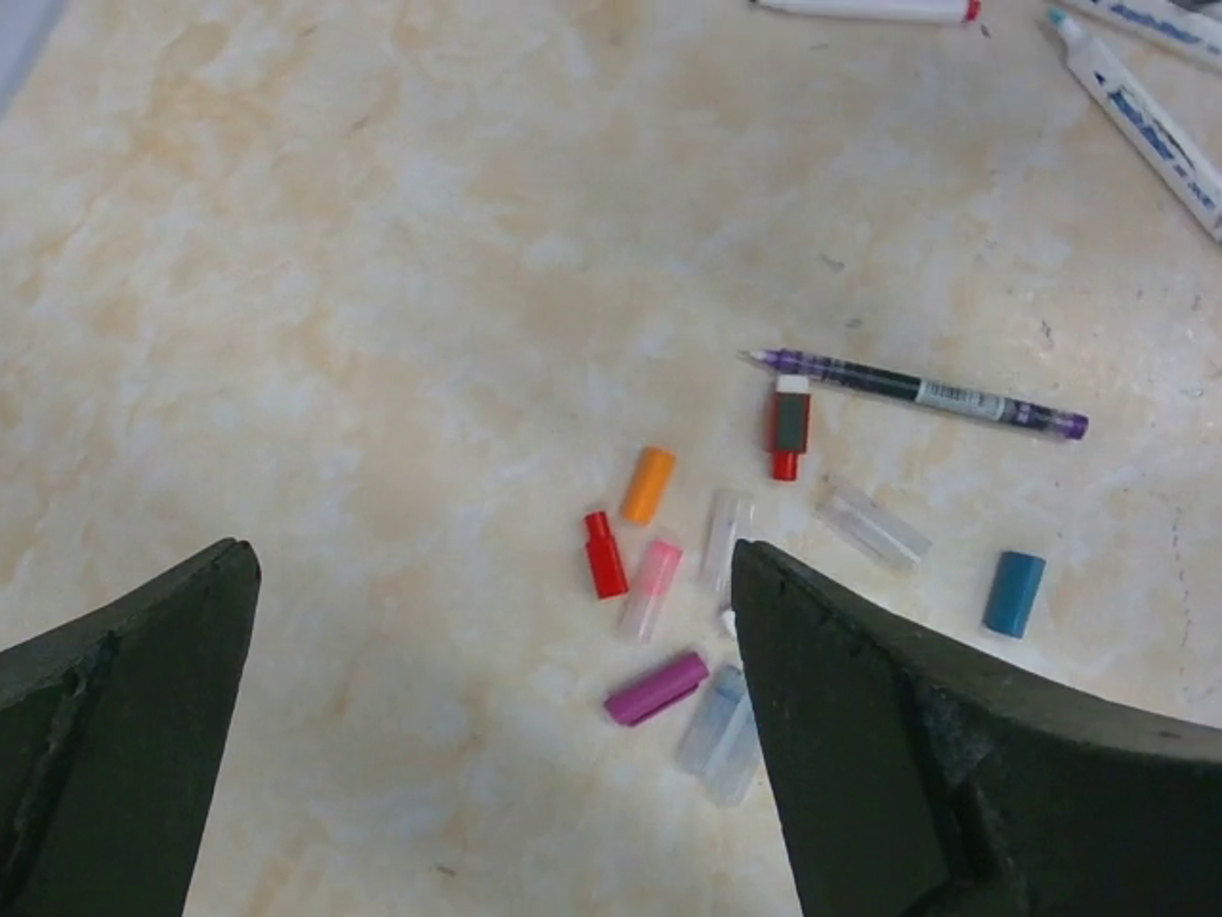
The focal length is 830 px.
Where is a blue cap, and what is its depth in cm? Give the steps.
Position in the image: (1020, 572)
Endpoints: (1002, 634), (1024, 555)
Size in pixels = √((1024 − 1002)² + (634 − 555)²) = 82 px
Real size ≈ 3.0 cm
Depth = focal length × real size ÷ size in pixels = 830 × 3.0 ÷ 82 = 30.4 cm
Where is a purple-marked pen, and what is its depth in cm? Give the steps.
Position in the image: (844, 373)
Endpoints: (747, 351), (1086, 429)
Size in pixels = √((1086 − 747)² + (429 − 351)²) = 348 px
Real size ≈ 12.5 cm
Depth = focal length × real size ÷ size in pixels = 830 × 12.5 ÷ 348 = 29.8 cm
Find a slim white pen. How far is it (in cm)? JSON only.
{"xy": [1165, 148], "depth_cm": 29.6}
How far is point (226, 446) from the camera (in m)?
0.374
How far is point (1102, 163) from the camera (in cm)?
30.8
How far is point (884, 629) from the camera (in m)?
0.101
